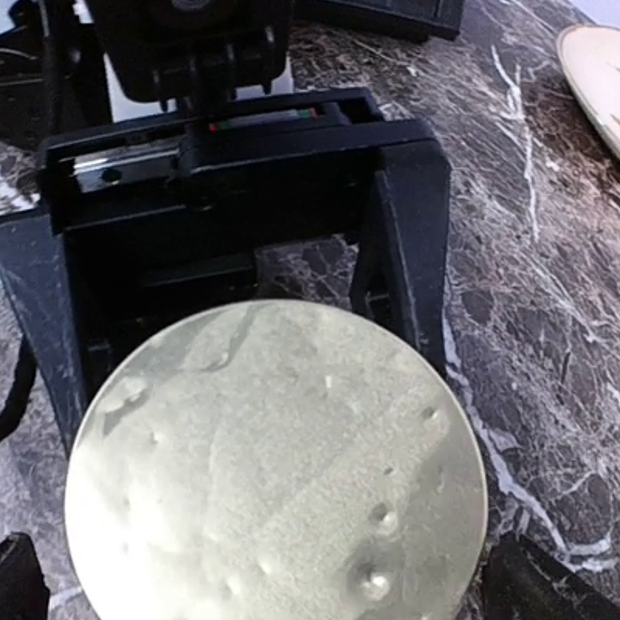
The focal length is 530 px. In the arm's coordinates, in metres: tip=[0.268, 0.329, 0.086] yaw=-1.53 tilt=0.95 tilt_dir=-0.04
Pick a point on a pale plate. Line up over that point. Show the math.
Pale plate: at (275, 502)
Spot straight below the gripper: (264, 570)
Offset right in the image ≈ 0.001 m
Offset up in the image ≈ 0.013 m
Image right, in the arm's axes = (cos(yaw), sin(yaw)) = (cos(-1.53), sin(-1.53)) = (0.041, -0.999)
Image up, in the arm's axes = (-sin(yaw), cos(yaw)) = (0.999, 0.041)
Move = offset right · image right + offset up · image up = 0.001 · (0.041, -0.999) + 0.013 · (0.999, 0.041) = (0.013, 0.000) m
New position = tip + move = (0.268, 0.329) + (0.013, 0.000) = (0.281, 0.329) m
Length of the move = √(0.013² + 0.000²) = 0.013 m
Lined up before moving (within 0.02 m)? 0.013 < 0.02, so yes
